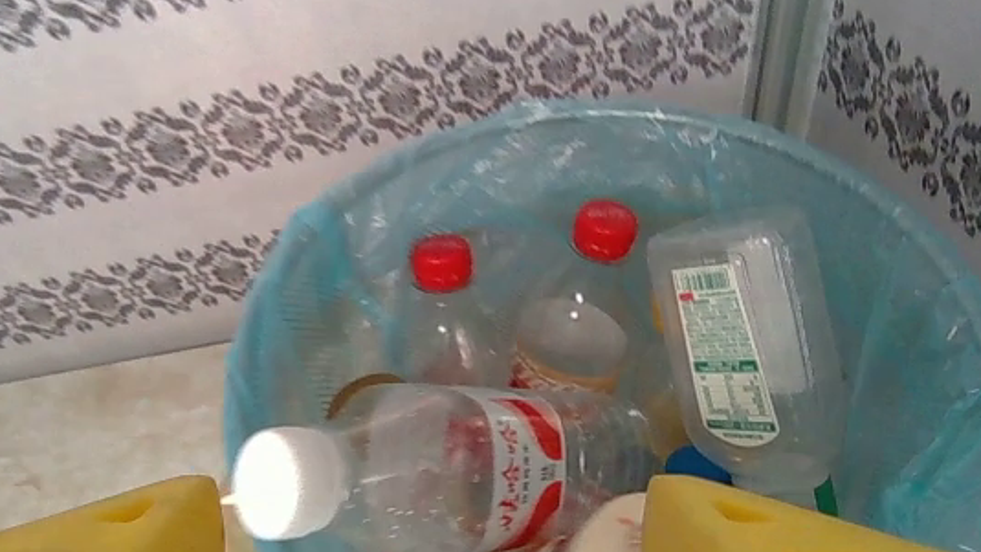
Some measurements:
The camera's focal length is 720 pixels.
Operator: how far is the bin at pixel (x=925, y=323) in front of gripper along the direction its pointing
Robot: roughly 13.8 centimeters
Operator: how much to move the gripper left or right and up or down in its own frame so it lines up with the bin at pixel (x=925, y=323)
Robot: right by 16.9 centimeters and down by 6.0 centimeters
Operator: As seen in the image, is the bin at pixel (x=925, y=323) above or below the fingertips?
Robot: above
